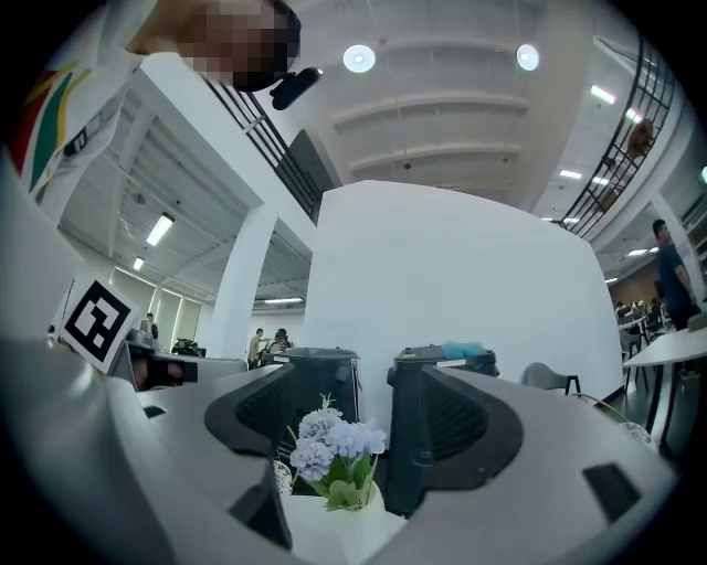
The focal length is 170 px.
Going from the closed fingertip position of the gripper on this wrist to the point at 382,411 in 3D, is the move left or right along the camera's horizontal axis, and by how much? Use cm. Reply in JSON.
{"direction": "right", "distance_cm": 25.8}

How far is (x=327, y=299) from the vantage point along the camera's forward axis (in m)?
1.95

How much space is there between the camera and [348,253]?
211.4cm

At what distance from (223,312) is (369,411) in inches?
59.79

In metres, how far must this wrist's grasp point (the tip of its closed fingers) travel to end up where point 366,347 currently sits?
1.63

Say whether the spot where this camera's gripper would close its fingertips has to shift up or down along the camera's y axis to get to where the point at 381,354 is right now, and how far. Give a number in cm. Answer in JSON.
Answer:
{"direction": "down", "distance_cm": 64.6}

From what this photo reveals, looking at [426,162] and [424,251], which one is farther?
[426,162]

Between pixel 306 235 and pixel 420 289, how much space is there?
160.1 cm

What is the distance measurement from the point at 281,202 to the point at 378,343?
1874 mm

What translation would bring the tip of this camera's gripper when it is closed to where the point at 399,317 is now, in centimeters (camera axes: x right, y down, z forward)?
(44.6, 28.8, 152.8)

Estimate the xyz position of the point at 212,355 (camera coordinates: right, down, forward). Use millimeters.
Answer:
(-1026, 521, 926)

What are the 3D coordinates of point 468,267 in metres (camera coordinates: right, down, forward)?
(1.218, -0.171, 1.594)

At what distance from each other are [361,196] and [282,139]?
152.9 cm

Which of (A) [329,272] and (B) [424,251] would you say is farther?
(A) [329,272]

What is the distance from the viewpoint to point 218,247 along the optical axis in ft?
8.17

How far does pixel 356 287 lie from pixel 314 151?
4.88 m

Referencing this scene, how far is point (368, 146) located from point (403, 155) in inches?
44.29

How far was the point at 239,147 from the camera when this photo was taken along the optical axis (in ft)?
3.66

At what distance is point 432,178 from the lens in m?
5.01

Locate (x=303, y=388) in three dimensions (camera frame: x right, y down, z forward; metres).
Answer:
(-0.302, 0.609, 0.846)

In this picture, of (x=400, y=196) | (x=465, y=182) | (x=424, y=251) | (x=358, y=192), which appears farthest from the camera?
(x=465, y=182)

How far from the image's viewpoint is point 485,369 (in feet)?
2.04

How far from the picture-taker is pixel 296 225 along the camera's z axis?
6.479 feet

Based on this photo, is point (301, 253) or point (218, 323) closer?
point (218, 323)

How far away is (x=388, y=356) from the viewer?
1.52m

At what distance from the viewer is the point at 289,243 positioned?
6.920ft

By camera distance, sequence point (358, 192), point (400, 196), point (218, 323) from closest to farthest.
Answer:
point (218, 323)
point (400, 196)
point (358, 192)
